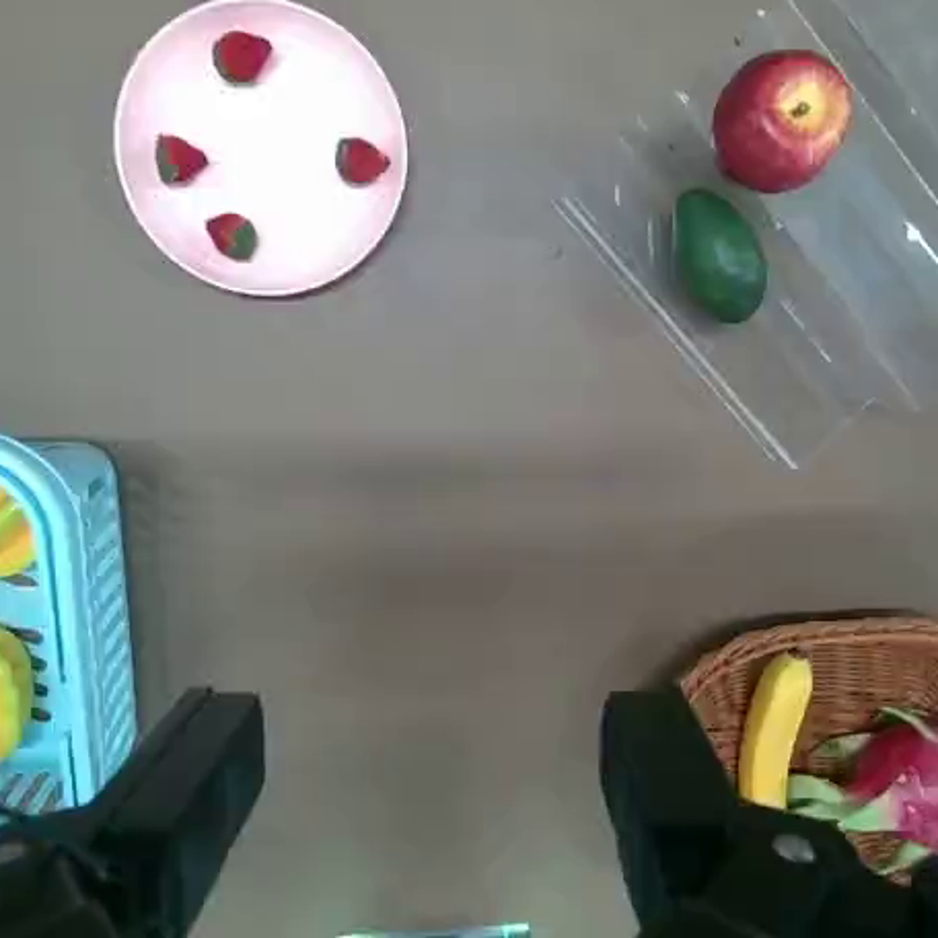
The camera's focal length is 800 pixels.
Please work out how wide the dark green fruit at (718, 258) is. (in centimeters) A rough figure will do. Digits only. 6
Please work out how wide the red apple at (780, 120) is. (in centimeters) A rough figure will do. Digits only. 7
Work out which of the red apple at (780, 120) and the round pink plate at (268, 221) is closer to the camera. red apple
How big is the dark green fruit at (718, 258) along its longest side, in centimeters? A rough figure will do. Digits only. 10
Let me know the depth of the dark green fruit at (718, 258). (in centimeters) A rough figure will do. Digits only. 54
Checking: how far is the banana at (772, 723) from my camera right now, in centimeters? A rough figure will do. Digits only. 64
